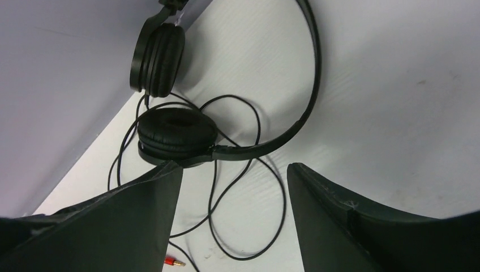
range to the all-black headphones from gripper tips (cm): 6.8
